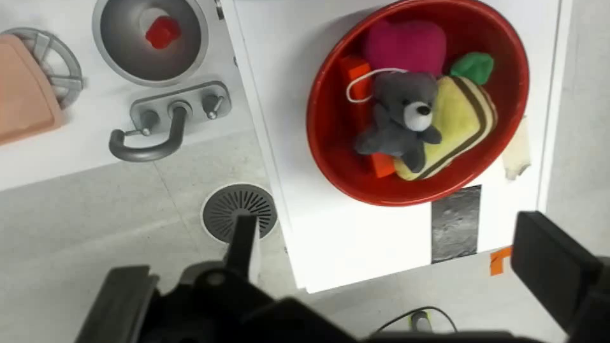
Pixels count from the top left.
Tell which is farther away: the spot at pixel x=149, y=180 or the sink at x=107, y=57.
The spot at pixel x=149, y=180.
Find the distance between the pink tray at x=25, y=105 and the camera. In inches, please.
27.3 inches.
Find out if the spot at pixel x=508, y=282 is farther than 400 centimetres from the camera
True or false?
False.
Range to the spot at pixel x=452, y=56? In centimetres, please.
35.8 centimetres.
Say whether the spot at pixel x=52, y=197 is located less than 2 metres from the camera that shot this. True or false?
True.
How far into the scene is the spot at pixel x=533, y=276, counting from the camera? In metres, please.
0.148 metres.
